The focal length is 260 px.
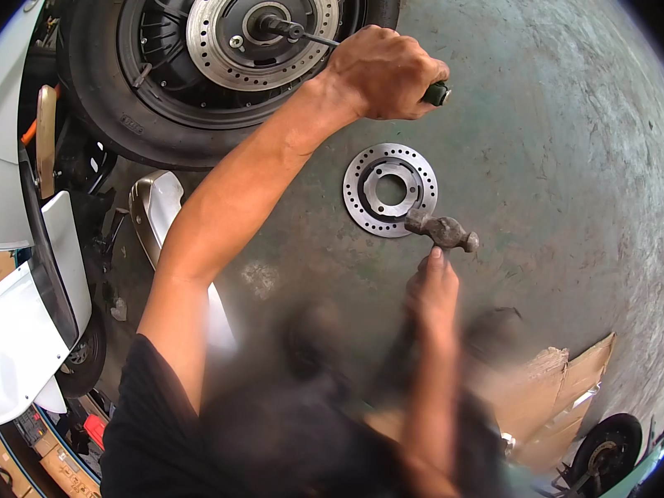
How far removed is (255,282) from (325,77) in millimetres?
460

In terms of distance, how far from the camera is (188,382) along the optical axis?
0.502 feet

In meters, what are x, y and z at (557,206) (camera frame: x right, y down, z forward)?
(0.492, -0.098, 0.386)

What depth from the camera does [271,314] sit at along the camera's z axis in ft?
1.812

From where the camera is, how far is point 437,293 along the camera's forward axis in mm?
313

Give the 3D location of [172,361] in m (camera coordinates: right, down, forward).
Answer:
(-0.123, 0.087, 0.155)

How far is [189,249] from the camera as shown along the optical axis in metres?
0.204

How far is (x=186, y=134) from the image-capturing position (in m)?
0.272

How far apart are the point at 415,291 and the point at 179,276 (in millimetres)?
304

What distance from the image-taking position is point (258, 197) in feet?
0.709

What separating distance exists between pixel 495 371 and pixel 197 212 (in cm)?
67.8

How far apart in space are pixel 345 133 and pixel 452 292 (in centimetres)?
33.6

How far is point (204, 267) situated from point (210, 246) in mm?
24

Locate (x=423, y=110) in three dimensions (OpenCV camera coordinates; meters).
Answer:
(0.086, -0.129, 0.201)

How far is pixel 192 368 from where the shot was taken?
16.5 cm

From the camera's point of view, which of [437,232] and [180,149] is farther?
[437,232]

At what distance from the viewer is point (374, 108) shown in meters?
0.197

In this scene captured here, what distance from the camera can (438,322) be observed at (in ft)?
1.001

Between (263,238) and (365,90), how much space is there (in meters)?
0.402
